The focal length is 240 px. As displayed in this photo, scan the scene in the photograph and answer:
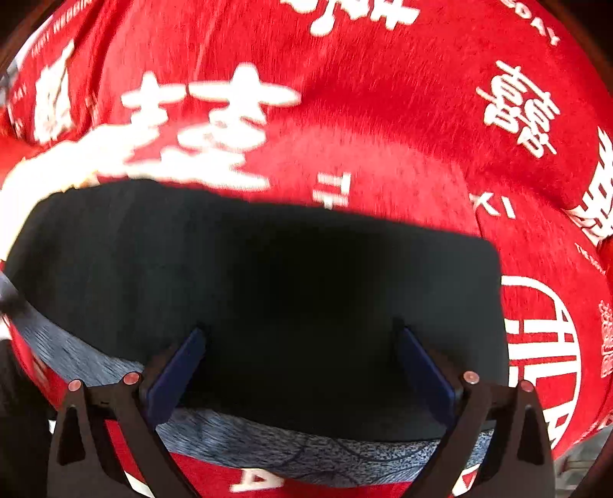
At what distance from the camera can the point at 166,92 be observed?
277 millimetres

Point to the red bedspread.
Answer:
(383,115)

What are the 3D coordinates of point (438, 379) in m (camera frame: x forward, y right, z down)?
(0.067, 0.050, 0.042)

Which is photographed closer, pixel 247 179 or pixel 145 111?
pixel 247 179

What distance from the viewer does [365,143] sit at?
0.916 ft

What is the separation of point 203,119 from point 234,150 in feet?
0.439

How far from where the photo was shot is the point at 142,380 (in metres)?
0.063

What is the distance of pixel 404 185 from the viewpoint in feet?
0.787

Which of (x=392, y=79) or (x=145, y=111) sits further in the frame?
(x=145, y=111)

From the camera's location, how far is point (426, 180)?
257 millimetres

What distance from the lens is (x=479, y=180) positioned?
11.41 inches

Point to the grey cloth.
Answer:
(307, 448)

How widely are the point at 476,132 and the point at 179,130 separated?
0.468 metres

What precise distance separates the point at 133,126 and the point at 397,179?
1.528 feet

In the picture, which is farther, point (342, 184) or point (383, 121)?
point (383, 121)

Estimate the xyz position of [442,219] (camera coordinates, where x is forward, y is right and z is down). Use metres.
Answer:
(0.225, 0.158, -0.047)

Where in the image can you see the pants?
[268, 287]

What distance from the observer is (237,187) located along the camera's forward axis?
0.697 feet

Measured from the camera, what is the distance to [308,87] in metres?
0.260

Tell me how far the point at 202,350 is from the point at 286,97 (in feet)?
1.073
